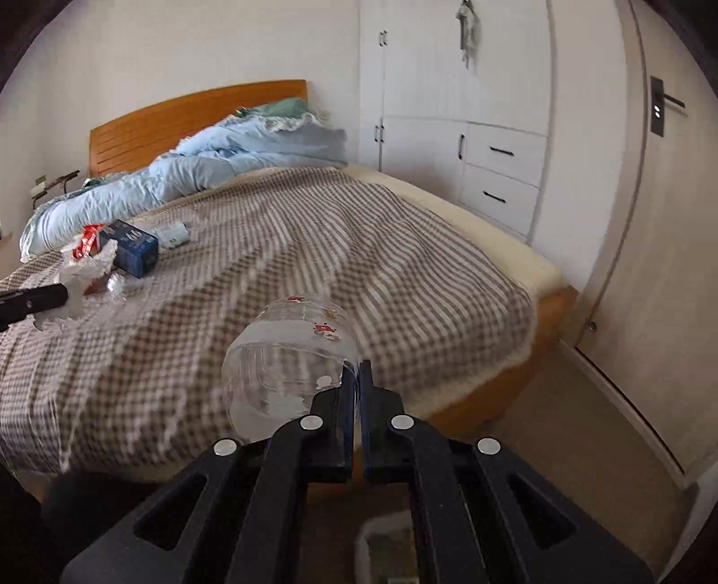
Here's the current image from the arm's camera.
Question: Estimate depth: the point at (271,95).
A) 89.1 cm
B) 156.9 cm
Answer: B

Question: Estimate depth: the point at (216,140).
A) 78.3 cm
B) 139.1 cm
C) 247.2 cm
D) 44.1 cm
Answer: A

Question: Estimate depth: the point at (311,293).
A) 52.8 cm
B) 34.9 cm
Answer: B

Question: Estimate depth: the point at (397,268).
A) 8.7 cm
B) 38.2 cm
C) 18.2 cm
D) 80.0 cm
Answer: B

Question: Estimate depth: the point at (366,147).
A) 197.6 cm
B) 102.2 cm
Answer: A

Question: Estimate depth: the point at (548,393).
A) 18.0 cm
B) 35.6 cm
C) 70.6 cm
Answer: C

